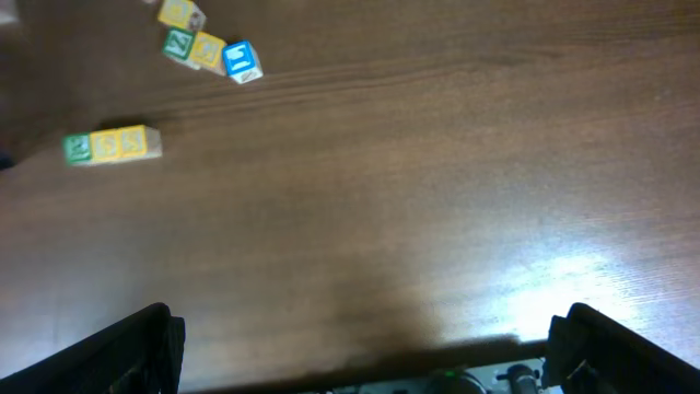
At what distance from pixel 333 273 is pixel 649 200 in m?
0.36

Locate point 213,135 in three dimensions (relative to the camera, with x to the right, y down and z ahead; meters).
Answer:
(-0.154, -0.070, 0.411)

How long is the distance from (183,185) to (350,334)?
10.24 inches

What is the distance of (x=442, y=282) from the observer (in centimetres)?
40.1

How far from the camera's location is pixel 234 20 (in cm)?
40.7

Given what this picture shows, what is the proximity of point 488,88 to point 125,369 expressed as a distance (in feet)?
1.35

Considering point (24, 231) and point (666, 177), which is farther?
point (24, 231)

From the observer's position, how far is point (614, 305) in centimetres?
39.3

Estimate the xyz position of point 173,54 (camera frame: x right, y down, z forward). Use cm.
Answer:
(-18.8, -15.3, 38.1)

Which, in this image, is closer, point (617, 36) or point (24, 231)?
point (617, 36)

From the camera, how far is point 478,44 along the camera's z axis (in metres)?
0.40

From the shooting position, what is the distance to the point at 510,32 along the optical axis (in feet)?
1.29

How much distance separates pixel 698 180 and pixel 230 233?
52.6 cm

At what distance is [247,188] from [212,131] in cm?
7.8

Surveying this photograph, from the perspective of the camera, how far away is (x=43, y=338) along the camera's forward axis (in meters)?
0.42

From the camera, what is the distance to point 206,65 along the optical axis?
0.38 meters

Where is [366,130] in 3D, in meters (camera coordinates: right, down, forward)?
(0.023, -0.074, 0.403)

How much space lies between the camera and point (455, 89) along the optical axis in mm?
397

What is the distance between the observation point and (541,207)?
395mm

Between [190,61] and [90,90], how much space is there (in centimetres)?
13.9
